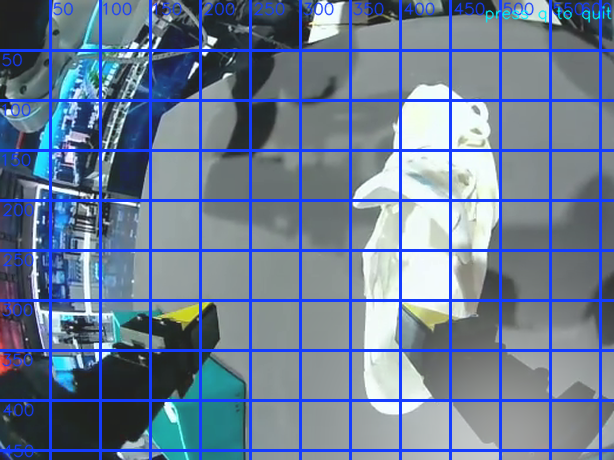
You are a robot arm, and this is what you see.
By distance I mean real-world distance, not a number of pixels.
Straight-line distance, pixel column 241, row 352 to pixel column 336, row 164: 327 mm.
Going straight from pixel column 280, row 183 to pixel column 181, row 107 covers 539 mm.
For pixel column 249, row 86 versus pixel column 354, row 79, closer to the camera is pixel column 354, row 79.
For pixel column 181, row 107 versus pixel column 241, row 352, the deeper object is pixel column 181, row 107.
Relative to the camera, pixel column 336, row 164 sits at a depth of 301 mm.
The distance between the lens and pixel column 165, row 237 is 553 mm.
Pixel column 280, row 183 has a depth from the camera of 348 mm.
